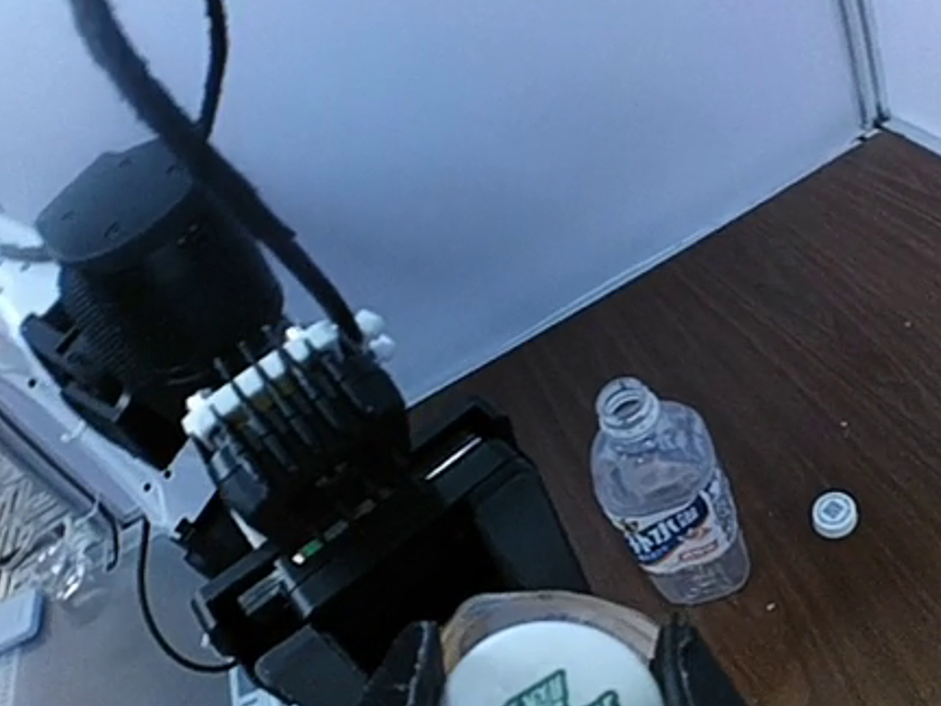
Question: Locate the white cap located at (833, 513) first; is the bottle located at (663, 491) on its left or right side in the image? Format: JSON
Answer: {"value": "left"}

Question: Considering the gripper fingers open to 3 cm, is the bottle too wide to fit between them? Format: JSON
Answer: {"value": true}

